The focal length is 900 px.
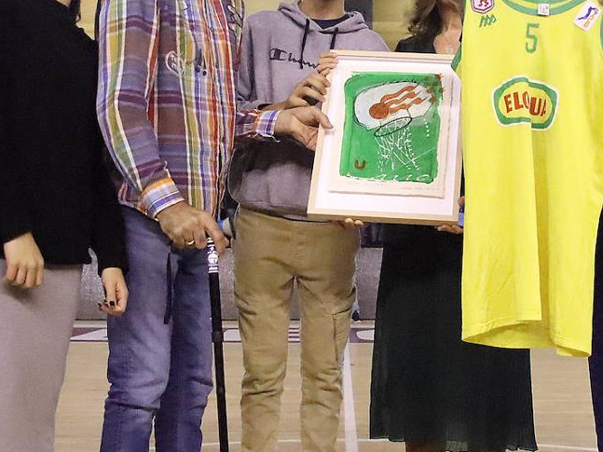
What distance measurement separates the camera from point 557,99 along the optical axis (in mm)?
2248

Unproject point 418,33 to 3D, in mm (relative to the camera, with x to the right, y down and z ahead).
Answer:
(350, -577, 2657)

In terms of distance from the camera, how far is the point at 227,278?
939 centimetres

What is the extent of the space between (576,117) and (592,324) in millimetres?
563

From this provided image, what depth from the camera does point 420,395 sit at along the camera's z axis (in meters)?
2.41

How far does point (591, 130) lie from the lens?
7.37ft

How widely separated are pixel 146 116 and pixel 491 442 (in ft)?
3.96

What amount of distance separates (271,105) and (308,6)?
369mm

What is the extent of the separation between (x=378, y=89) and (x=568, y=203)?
0.64 metres

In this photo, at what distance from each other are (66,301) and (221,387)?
0.40 meters

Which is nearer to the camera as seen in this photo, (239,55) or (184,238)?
(184,238)

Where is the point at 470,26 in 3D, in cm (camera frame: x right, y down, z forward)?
(44, -52, 229)

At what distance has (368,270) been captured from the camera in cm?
931

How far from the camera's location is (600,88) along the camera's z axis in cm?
223

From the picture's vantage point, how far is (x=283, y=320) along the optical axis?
278 cm

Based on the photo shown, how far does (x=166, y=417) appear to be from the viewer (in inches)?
97.5

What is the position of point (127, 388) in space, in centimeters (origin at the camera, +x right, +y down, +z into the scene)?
(-42, 39, 228)

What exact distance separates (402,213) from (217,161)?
504mm

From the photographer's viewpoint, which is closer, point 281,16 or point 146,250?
point 146,250

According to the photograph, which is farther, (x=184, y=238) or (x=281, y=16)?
(x=281, y=16)

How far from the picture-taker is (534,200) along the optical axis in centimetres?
222
